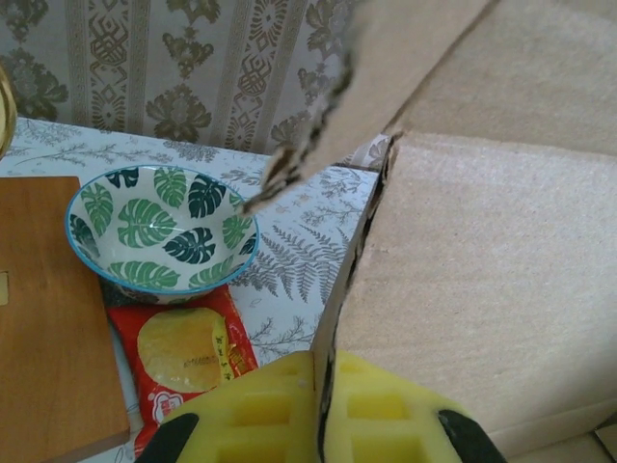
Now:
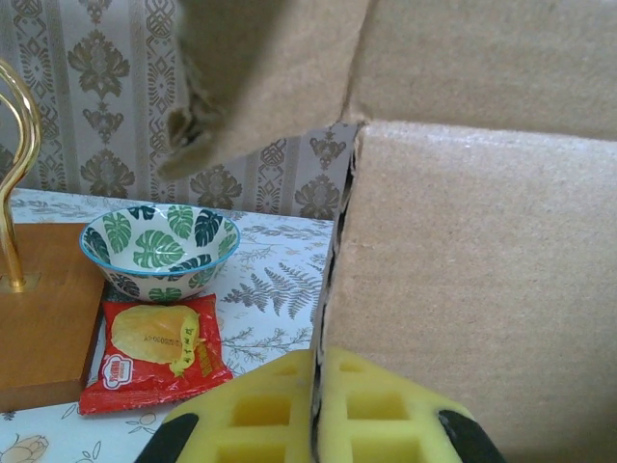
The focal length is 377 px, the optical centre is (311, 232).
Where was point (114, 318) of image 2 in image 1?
[136, 339]
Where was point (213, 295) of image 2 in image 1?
[225, 283]
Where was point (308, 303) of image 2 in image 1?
[314, 280]
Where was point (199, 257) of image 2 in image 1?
[195, 230]
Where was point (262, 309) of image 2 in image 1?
[274, 292]
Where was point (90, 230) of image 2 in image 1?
[73, 218]
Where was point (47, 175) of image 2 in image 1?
out of view
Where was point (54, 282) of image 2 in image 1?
[31, 285]
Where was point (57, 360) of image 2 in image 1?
[91, 407]
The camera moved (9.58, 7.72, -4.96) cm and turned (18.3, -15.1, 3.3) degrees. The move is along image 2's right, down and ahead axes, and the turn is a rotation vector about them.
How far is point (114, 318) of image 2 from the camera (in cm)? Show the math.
Match in image 1: (136, 339)
Lens distortion: small
Without the rotation = (136, 339) rotated by (-18.3, 15.1, -3.3) degrees = (239, 479)
Shift in y = 479 - 318 = 161 px
Pixels from centre = 479 - 232 = 247 px
Depth = (focal length × move down - pixels from centre × move ahead) / shift = (377 × 7.72 - 247 × (-4.96)) / 161 = (2910.44 - (-1225.12)) / 161 = 4135.56 / 161 = 25.7 cm
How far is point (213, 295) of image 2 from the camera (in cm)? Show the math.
Match in image 1: (225, 283)
Lens distortion: small
Without the rotation = (225, 283) rotated by (-18.3, 15.1, -3.3) degrees = (330, 416)
Shift in y = 416 - 295 = 121 px
Pixels from centre = 416 - 232 = 184 px
Depth = (focal length × move down - pixels from centre × move ahead) / shift = (377 × 7.72 - 184 × (-4.96)) / 121 = (2910.44 - (-912.64)) / 121 = 3823.08 / 121 = 31.6 cm
